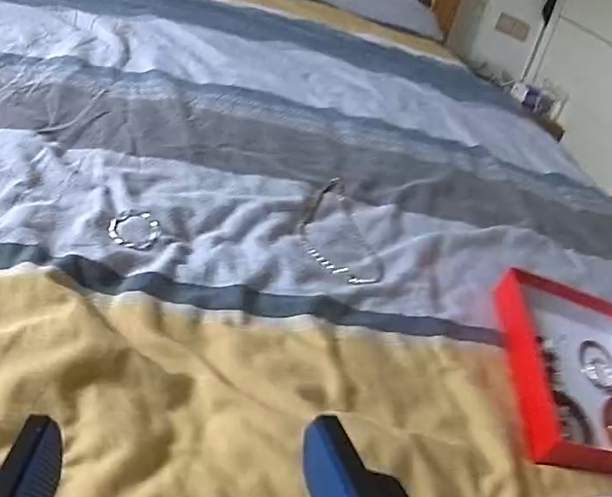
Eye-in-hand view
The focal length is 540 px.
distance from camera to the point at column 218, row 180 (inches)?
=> 20.6
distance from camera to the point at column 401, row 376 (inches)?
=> 15.7
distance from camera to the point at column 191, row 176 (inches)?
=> 20.1
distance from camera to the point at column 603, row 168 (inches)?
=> 70.0
